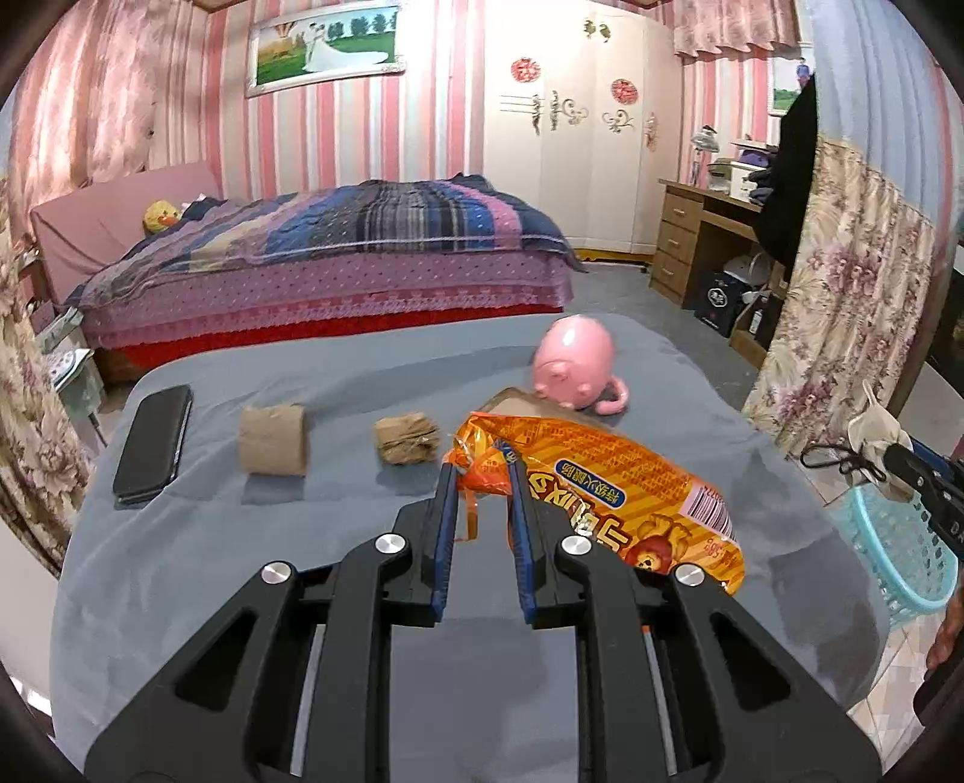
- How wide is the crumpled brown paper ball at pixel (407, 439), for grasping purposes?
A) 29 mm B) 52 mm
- B)
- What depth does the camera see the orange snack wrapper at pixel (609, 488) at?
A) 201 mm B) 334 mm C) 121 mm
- C)
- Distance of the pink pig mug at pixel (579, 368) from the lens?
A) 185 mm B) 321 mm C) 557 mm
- B)
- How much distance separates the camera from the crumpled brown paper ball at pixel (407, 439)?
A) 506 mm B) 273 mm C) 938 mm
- B)
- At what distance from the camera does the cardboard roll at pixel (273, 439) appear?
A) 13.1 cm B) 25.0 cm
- B)
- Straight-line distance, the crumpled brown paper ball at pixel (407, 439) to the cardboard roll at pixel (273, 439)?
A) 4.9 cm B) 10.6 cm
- B)
